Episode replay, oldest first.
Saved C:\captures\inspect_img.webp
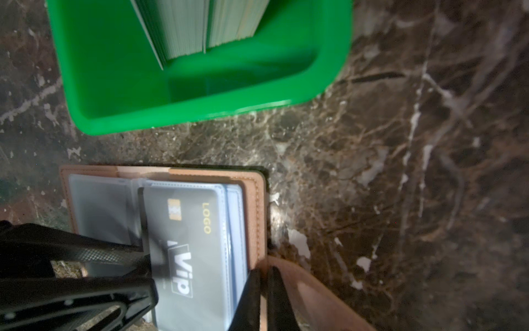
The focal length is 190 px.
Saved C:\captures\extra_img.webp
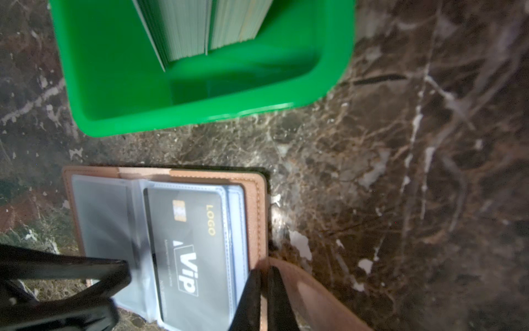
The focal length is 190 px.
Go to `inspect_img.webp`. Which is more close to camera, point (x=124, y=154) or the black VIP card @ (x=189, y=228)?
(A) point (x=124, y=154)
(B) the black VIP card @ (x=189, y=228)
B
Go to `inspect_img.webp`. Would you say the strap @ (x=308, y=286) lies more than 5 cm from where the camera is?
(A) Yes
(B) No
A
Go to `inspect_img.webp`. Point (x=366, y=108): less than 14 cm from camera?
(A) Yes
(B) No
A
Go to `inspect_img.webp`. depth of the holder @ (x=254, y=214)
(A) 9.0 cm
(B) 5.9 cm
A
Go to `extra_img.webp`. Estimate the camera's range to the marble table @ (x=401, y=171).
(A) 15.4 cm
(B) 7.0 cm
B
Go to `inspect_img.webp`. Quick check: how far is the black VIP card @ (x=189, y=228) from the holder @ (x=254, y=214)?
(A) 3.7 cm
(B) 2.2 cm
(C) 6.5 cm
A
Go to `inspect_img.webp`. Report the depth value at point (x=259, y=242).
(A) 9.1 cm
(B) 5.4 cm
A
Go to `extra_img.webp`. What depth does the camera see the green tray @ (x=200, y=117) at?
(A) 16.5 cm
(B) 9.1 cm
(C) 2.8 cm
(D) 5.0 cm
D
